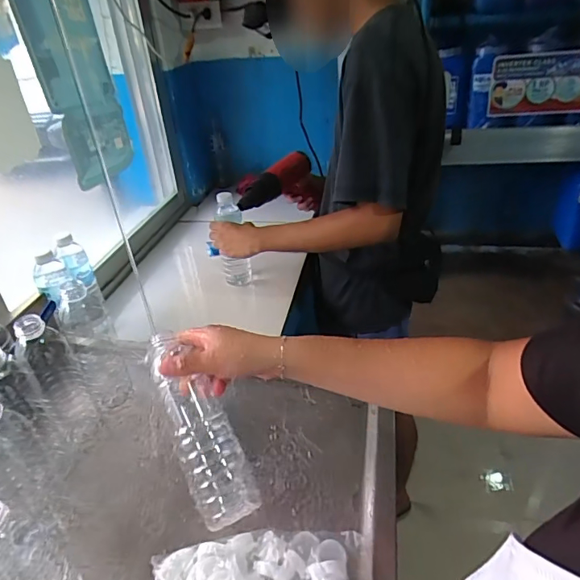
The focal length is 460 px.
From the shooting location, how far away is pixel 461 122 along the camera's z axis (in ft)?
6.922

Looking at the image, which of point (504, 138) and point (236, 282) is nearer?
point (236, 282)

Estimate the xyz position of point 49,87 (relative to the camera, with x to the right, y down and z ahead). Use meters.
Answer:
(-0.467, -0.394, 0.891)

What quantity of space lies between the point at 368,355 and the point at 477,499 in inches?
52.55

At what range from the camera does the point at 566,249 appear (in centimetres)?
240.1

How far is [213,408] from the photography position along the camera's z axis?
1.674 ft

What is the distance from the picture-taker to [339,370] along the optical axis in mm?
462

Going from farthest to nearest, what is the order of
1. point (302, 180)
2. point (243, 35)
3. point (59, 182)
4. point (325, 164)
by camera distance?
point (325, 164), point (243, 35), point (302, 180), point (59, 182)

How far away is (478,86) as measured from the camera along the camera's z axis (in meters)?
2.006

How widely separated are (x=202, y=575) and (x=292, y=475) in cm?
16.3

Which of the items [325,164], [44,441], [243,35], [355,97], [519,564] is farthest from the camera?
[325,164]

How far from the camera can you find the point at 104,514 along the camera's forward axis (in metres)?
0.558

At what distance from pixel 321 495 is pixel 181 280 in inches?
34.39

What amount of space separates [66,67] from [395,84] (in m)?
0.632

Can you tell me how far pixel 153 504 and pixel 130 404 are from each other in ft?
0.585

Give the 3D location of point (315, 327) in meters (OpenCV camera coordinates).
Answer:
(0.055, 0.081, 0.989)

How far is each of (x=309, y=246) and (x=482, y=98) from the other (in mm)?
1660

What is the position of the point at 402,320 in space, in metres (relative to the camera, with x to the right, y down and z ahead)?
(0.243, 0.065, 0.993)

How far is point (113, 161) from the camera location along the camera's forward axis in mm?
1092

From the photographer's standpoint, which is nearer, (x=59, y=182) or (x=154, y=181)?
(x=59, y=182)

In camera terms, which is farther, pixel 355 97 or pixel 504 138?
pixel 504 138

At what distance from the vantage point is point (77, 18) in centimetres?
94.8

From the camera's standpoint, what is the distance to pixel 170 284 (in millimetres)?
1291
